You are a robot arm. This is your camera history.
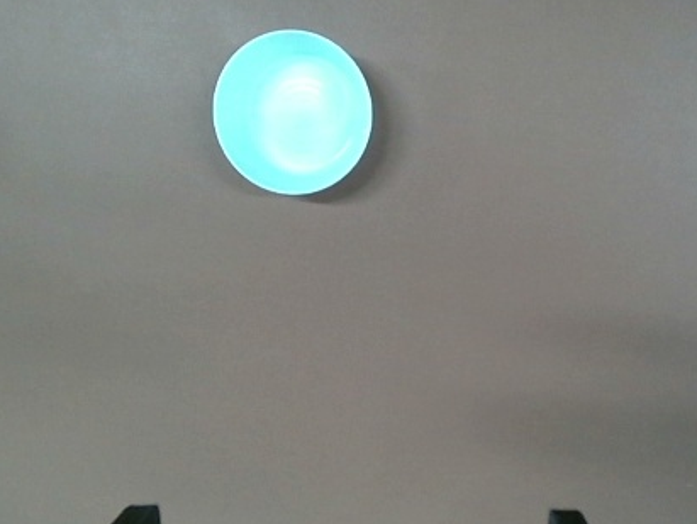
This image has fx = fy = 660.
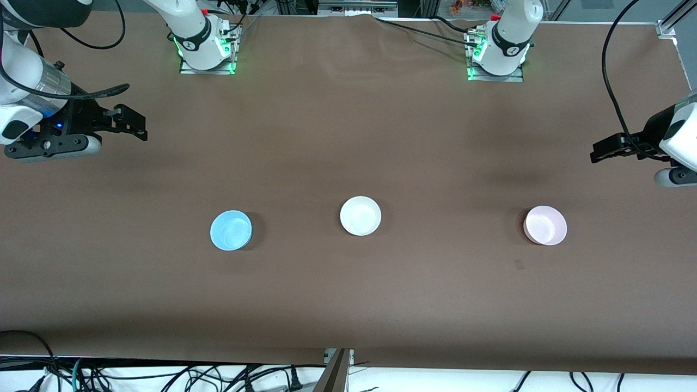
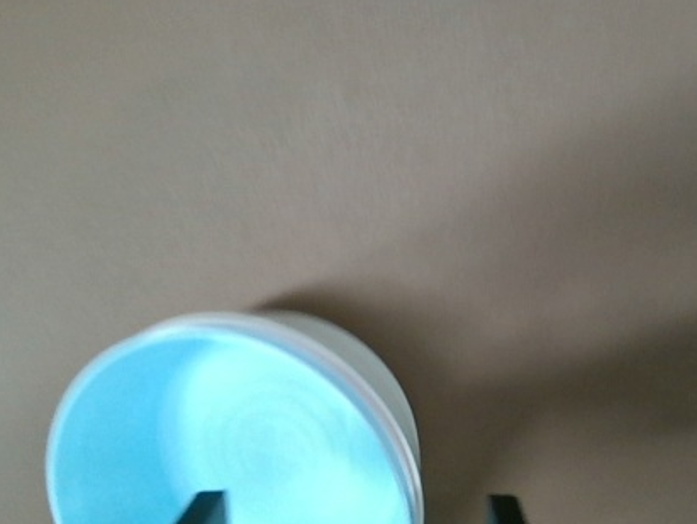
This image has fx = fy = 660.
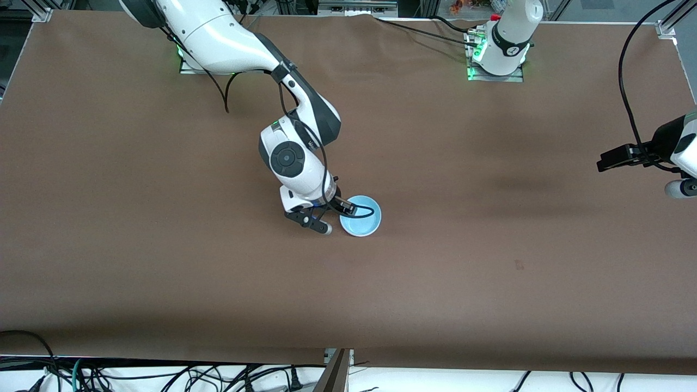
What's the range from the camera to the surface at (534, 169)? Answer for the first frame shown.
~522 mm

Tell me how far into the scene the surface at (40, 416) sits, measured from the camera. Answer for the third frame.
~290 mm

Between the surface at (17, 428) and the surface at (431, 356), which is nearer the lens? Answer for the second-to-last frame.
the surface at (431, 356)

